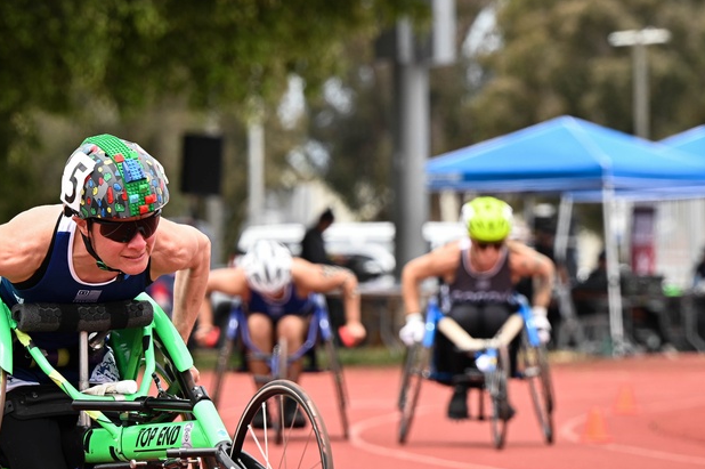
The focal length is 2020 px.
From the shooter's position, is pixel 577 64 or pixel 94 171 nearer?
pixel 94 171

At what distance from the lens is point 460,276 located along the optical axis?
1455cm

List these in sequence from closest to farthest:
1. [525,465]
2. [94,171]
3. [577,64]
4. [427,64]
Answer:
[94,171] < [525,465] < [427,64] < [577,64]

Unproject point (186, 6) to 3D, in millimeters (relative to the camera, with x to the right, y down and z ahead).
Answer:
(-1973, -2712, 23921)

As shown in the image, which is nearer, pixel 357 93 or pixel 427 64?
pixel 427 64

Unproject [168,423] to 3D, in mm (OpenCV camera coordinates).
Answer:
(-594, 610, 6505)

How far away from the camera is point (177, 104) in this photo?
47.9 metres

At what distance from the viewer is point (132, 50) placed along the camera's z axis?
2337cm

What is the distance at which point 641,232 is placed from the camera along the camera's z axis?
30490 millimetres

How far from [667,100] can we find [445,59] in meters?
37.7

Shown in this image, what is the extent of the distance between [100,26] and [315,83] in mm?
5701

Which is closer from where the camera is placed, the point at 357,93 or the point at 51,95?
the point at 51,95

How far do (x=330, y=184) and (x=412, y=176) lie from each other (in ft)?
128

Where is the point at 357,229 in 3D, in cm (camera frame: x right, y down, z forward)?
(13, -12, 5277)

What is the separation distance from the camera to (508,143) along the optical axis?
94.2 feet

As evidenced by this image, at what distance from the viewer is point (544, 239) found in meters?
27.1

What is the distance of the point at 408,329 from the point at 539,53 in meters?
50.5

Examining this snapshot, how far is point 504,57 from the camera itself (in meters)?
64.6

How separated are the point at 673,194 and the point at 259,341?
58.7 feet

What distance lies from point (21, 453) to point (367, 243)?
44759 millimetres

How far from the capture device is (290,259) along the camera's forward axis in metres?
14.7

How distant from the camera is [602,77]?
6310 cm

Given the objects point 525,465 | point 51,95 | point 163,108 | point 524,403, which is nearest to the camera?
point 525,465
